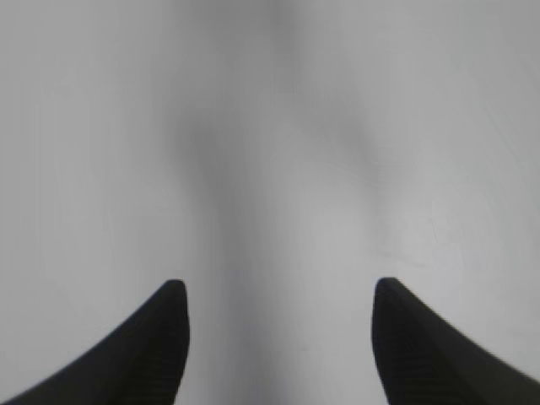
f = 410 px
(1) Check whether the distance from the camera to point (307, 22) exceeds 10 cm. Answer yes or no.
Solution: Yes.
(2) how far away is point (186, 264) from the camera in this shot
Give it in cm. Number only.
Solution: 28.7
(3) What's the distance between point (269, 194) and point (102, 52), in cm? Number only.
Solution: 15.0
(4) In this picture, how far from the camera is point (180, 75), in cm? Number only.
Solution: 28.0
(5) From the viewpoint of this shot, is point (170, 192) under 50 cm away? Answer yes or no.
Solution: Yes.
